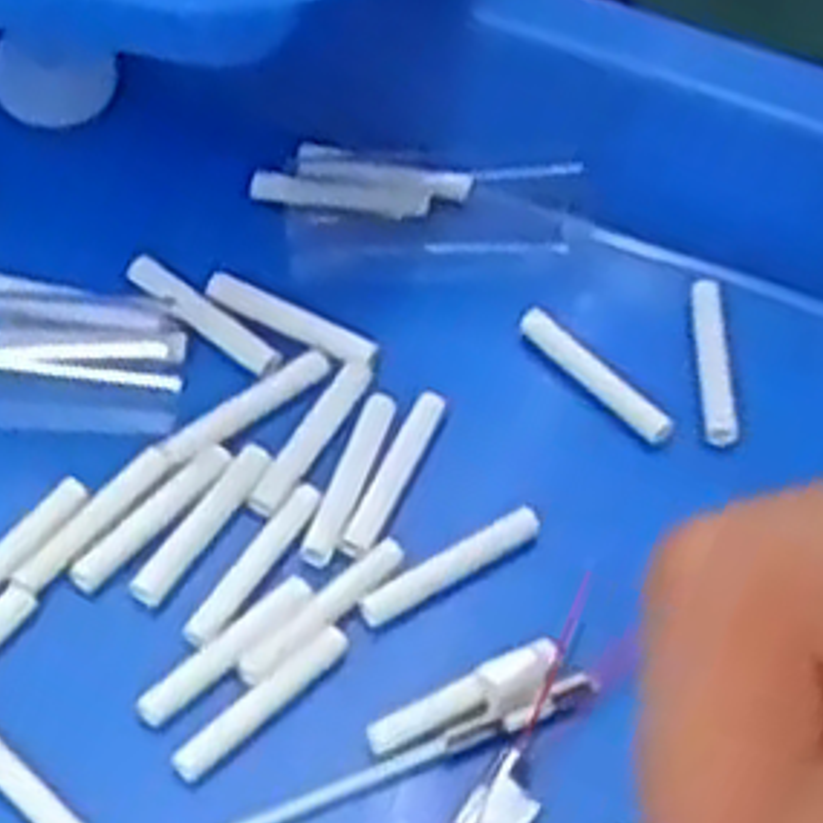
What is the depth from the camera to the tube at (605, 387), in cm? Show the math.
Opposite edges: (521, 317), (669, 442)
True size parallel to the image plane ≈ 3.1 cm
Apparent size = √((669 − 521)² + (442 − 317)²) = 194 px
Focal length ≈ 1880 px
Depth = focal length × true size / apparent size = 1880 × 3.1 / 194 = 30.0 cm
